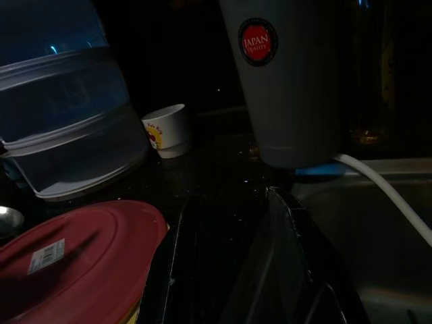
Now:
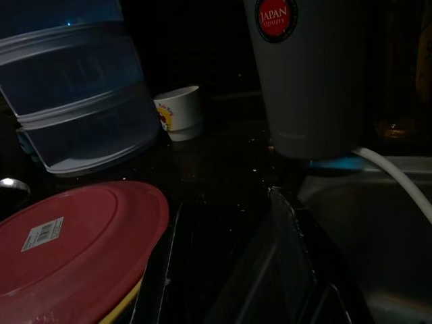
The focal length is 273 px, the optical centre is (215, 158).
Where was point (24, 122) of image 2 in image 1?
[12, 149]
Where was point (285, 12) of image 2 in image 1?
[266, 39]
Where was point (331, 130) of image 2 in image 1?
[313, 140]
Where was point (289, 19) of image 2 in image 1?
[270, 45]
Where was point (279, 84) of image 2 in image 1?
[263, 102]
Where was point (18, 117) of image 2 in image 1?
[5, 144]
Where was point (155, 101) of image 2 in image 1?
[144, 121]
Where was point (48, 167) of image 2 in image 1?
[38, 192]
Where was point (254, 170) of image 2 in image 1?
[246, 181]
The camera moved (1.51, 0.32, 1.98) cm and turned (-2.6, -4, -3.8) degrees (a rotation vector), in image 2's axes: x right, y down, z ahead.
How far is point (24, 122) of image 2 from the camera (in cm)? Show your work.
In image 1: (12, 149)
Lens distortion: small
With the camera's turn undone = (12, 149) rotated by (2.6, 4, 3.8) degrees = (41, 125)
Shift in x = 41 - 24 = 17 px
Pixels from centre = 41 - 215 = -174 px
Depth = (focal length · move right - pixels from centre · move ahead) / shift = (273 · 1.51 - (-174) · 1.98) / 17 = (412.23 - (-344.52)) / 17 = 756.75 / 17 = 44.5 cm
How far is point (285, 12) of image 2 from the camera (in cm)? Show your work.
In image 1: (266, 39)
Lens distortion: small
With the camera's turn undone = (266, 39) rotated by (2.6, 4, 3.8) degrees = (296, 26)
Shift in y = 26 - 12 = 14 px
Pixels from centre = 26 - 158 = -132 px
Depth = (focal length · move down - pixels from centre · move ahead) / shift = (273 · 0.32 - (-132) · 1.98) / 14 = (87.36 - (-261.36)) / 14 = 348.72 / 14 = 24.9 cm
